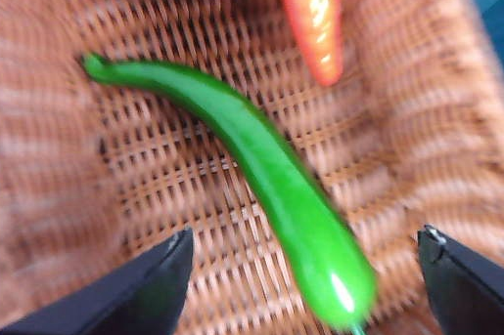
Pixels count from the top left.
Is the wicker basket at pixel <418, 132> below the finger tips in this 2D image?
No
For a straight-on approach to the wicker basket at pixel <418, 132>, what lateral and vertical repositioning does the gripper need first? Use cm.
right by 6, up by 0
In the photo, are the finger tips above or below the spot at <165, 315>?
Above
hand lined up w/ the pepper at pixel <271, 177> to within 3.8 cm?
Yes
